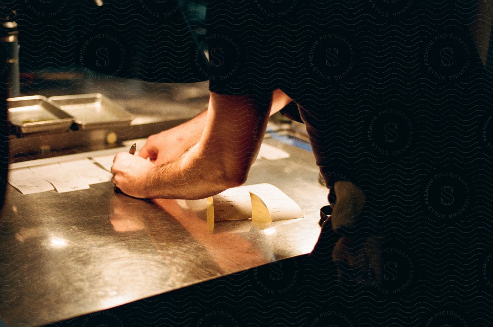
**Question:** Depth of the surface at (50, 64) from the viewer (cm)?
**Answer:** 162.6

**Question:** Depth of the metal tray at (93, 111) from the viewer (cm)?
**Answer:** 125.1

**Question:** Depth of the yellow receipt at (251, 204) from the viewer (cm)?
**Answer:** 92.7

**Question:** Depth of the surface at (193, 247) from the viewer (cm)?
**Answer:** 82.6

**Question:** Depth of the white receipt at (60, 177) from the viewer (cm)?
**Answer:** 101.7

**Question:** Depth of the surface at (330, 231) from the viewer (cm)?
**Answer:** 86.8

